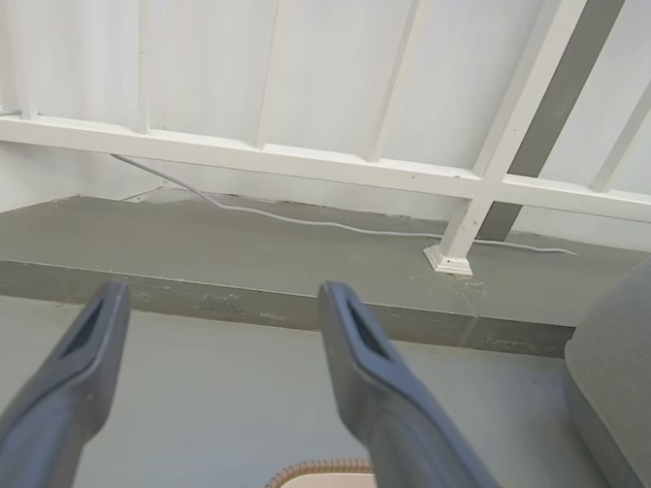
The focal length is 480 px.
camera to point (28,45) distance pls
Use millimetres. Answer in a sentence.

Point (28,45) appears at a camera distance of 642 mm.

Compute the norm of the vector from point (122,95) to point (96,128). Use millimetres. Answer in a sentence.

A straight line from point (122,95) to point (96,128) would be 180 mm long.

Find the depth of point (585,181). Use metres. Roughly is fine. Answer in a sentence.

In this image, the depth of point (585,181) is roughly 1.18 m.

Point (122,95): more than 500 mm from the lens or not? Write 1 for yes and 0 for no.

1

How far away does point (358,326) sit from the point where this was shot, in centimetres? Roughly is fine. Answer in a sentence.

Point (358,326) is at a depth of 9 cm.

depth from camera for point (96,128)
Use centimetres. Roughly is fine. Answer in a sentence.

Point (96,128) sits 71 cm from the camera.

